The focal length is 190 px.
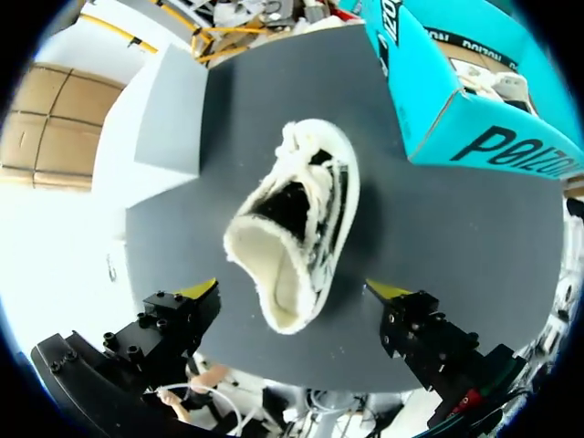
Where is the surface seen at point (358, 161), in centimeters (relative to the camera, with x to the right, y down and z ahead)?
(8.4, -7.0, 23.2)

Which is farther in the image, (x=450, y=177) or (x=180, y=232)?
(x=180, y=232)

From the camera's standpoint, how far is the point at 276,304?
217 millimetres

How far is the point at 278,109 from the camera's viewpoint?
0.273 metres

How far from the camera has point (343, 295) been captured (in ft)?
0.764

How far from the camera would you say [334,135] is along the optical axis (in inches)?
7.57

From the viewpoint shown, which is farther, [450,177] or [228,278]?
[228,278]

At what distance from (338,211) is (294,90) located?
0.215 m

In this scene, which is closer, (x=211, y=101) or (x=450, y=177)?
(x=450, y=177)

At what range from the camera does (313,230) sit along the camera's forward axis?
154mm

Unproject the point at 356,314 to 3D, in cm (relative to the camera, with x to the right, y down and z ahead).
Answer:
(8.5, 13.1, 22.5)

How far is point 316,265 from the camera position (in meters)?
0.171

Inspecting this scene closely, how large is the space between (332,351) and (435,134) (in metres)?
0.300

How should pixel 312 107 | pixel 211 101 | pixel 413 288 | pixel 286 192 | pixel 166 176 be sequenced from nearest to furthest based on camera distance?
pixel 286 192
pixel 413 288
pixel 312 107
pixel 166 176
pixel 211 101

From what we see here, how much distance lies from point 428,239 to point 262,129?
0.286 m

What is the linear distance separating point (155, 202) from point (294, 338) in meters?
0.421

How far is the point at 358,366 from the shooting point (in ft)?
0.709

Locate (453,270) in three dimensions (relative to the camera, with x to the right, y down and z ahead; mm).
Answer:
(210, 71, 181)

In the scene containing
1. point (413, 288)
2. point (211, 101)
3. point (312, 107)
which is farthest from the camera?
point (211, 101)

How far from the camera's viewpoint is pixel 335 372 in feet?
0.747

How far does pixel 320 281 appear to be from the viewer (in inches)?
7.38

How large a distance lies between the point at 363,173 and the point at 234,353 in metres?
0.384

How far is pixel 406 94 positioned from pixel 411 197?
12.4 centimetres
